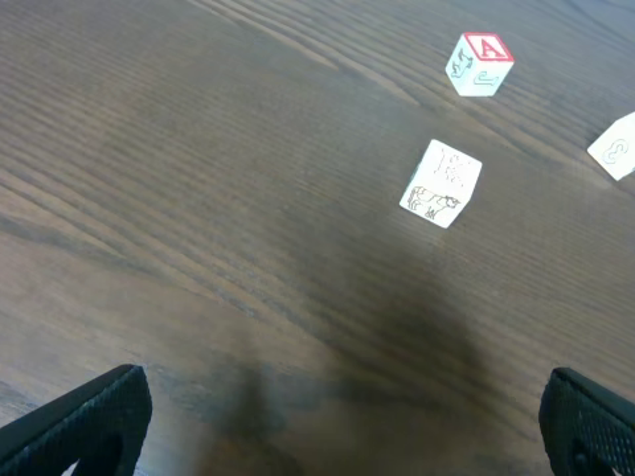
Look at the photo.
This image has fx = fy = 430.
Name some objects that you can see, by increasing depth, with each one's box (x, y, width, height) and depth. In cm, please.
1. white toy block: [401, 140, 81, 87], 22.0 cm
2. white toy block: [446, 33, 69, 64], 28.2 cm

